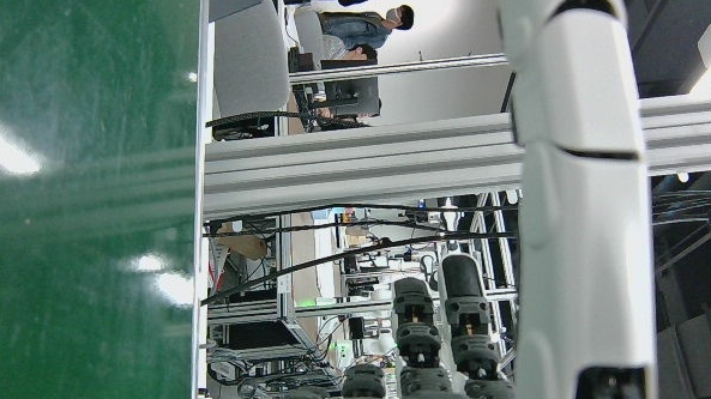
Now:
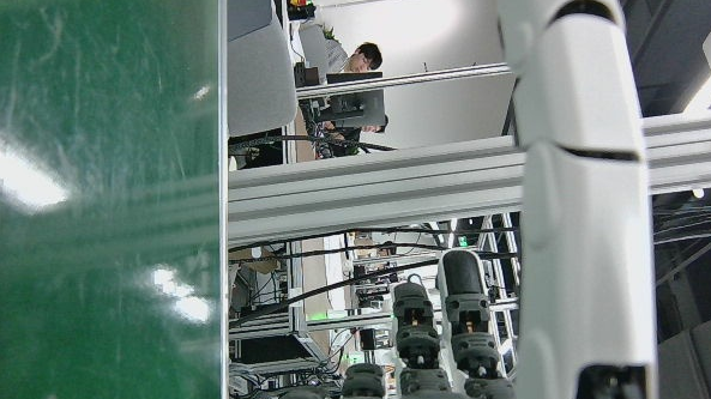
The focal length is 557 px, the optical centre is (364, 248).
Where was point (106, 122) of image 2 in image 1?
[79, 86]
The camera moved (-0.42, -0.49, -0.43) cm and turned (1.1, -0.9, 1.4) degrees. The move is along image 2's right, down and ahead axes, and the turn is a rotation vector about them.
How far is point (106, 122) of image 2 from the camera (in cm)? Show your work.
In image 1: (79, 86)
Lens distortion: small
Without the rotation = (79, 86) rotated by (-1.1, 0.9, -1.4) degrees = (88, 106)
Shift in x = 88 - 106 = -18 px
Pixels from centre = 88 - 364 = -276 px
Depth = (focal length * move right - pixels from centre * move ahead) / shift = (557 * (-0.42) - (-276) * (-0.43)) / (-18) = (-233.94 - 118.68) / (-18) = -352.62 / (-18) = 19.6 cm
